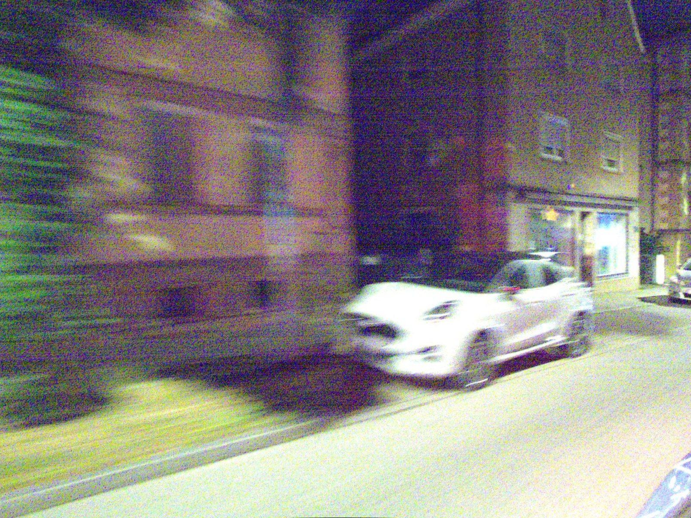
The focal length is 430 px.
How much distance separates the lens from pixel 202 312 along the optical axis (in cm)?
719

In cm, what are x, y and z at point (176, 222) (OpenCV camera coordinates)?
(-269, -56, 680)

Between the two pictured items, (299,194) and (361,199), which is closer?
(299,194)

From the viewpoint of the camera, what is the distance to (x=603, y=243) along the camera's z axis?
15.9m

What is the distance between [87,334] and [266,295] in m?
2.89

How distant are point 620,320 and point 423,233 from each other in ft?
22.0

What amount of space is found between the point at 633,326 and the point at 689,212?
1708 centimetres

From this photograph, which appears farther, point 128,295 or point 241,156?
point 241,156

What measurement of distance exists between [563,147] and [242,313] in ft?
39.8

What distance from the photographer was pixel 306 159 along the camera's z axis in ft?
26.9

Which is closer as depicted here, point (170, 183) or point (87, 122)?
point (87, 122)

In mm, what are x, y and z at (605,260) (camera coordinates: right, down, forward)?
(10223, 74, 16903)

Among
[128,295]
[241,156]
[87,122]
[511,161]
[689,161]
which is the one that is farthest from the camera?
[689,161]

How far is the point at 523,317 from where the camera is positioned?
17.9ft

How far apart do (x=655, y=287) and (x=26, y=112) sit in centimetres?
2161

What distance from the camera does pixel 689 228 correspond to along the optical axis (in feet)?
69.6

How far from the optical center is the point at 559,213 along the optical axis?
1464 centimetres

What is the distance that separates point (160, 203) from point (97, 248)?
3.48ft

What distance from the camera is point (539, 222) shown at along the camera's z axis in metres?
14.1

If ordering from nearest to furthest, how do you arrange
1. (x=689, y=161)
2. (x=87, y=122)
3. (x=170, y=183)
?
(x=87, y=122) → (x=170, y=183) → (x=689, y=161)

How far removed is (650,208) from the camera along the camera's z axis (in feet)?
71.4

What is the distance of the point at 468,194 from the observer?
44.0 feet

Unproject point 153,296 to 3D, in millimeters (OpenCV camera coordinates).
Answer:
(-2942, 549, 6541)
